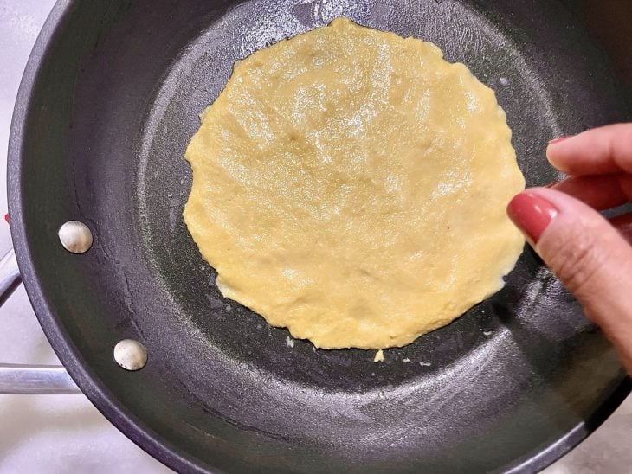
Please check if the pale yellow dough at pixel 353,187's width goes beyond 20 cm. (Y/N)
N

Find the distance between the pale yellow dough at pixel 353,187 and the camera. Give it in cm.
Estimated at 32.1 cm.

